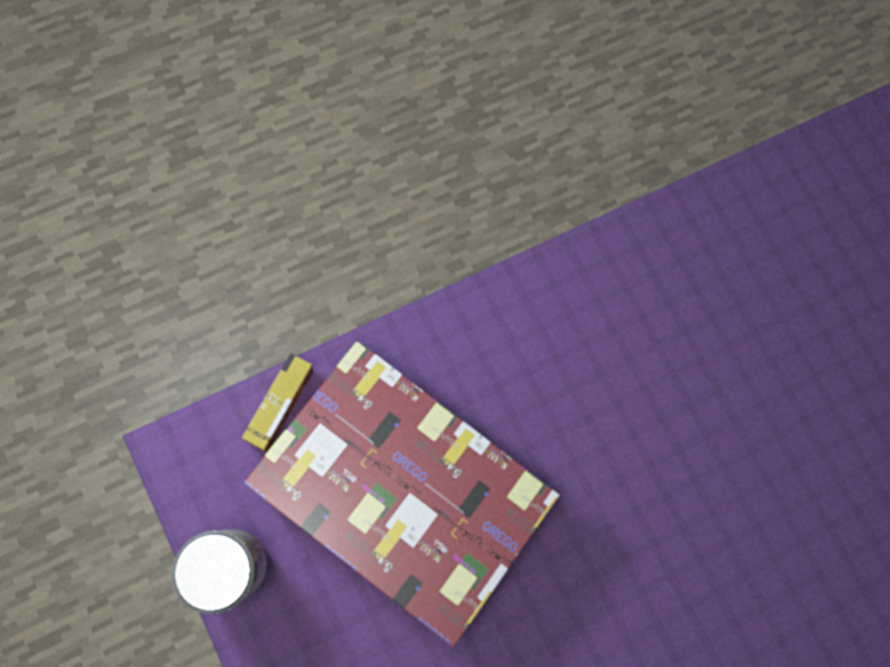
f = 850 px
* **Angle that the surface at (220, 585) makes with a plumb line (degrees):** 90°
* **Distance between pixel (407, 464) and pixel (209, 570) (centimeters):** 19 cm
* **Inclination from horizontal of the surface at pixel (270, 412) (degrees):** 0°
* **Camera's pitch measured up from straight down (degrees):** 14°
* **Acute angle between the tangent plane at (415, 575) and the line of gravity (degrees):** 90°
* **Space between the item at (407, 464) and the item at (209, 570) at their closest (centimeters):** 4 cm
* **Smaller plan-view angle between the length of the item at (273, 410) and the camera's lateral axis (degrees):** 63°
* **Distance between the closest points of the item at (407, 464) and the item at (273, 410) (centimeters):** 1 cm
